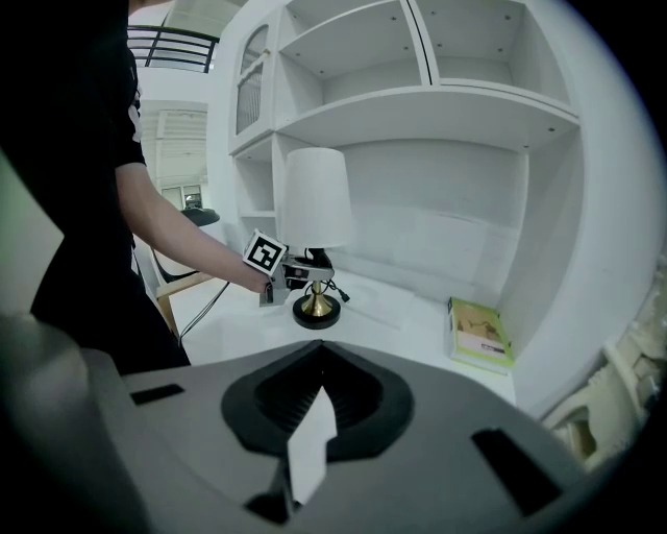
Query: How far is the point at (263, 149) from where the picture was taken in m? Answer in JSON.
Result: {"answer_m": 0.46}
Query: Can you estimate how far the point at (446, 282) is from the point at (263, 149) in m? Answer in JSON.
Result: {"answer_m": 0.78}
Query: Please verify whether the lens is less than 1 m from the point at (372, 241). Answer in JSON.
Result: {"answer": true}
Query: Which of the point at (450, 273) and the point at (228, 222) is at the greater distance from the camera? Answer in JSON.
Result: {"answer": "point at (228, 222)"}
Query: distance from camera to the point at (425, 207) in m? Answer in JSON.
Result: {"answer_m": 0.45}
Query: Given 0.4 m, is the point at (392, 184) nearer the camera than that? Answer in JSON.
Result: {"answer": false}
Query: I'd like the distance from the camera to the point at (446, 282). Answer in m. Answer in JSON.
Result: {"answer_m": 0.46}
